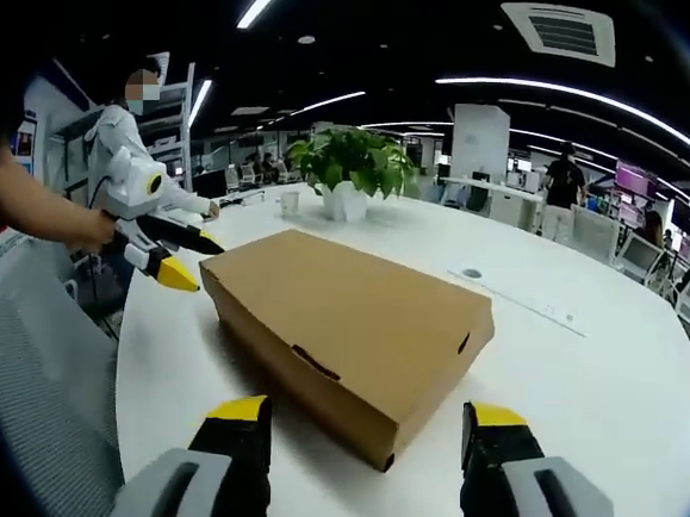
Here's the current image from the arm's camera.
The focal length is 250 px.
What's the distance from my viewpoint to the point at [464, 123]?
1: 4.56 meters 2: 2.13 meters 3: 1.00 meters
1
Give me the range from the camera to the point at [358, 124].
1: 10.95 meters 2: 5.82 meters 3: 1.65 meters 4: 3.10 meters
2
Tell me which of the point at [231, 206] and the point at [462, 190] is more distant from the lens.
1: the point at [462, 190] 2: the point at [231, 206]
1
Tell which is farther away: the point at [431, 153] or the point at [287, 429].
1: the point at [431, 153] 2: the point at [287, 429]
1
